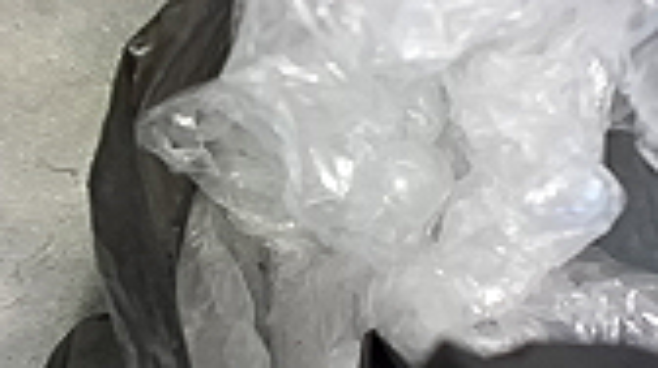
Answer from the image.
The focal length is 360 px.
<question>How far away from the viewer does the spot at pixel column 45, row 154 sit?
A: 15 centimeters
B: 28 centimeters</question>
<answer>B</answer>
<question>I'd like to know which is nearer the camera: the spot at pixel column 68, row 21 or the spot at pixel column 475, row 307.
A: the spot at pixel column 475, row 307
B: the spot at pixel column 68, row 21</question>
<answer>A</answer>
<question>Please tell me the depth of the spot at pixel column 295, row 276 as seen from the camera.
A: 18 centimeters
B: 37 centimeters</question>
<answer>A</answer>
